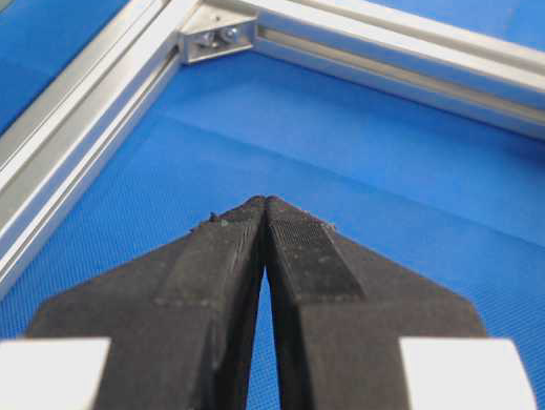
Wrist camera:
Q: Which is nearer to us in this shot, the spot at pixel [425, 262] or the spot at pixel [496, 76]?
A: the spot at pixel [425, 262]
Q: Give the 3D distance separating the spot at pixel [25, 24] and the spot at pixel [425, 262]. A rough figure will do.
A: 254 millimeters
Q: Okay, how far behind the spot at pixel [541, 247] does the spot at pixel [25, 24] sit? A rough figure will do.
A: 77 millimeters
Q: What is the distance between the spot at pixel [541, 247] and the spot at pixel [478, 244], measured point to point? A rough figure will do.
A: 28 millimeters
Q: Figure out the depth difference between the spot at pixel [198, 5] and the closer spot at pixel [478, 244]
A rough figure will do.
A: 74 millimeters
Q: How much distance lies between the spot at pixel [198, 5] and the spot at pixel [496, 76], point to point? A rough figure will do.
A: 161 millimeters
